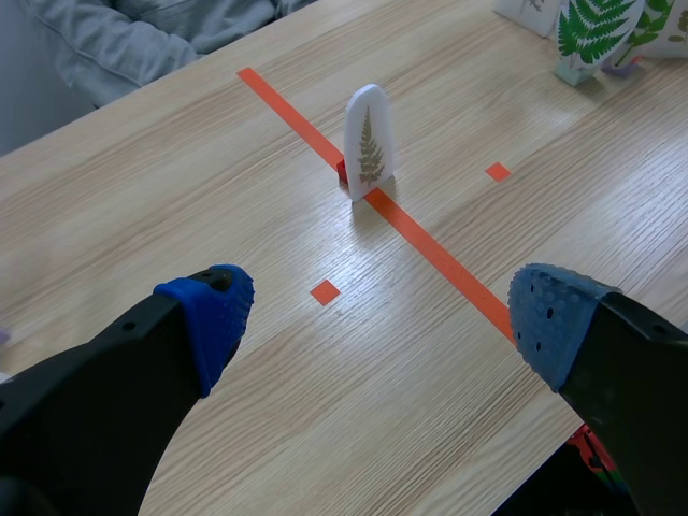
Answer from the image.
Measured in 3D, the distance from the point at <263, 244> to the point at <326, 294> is 8.3 centimeters.
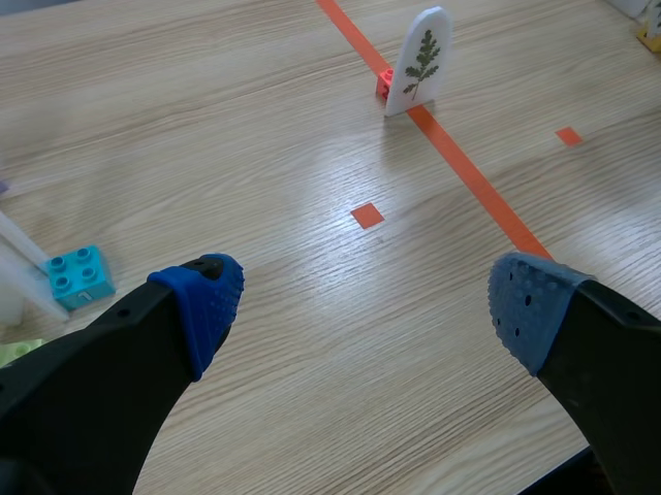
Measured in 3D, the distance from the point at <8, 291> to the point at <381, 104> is 32.9 centimeters.
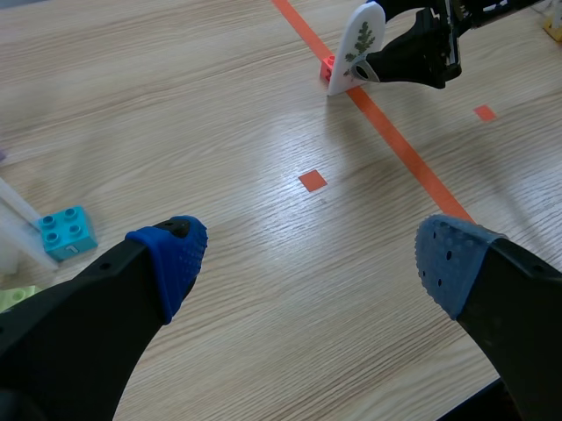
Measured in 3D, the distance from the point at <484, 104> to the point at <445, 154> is 9.7 centimeters.
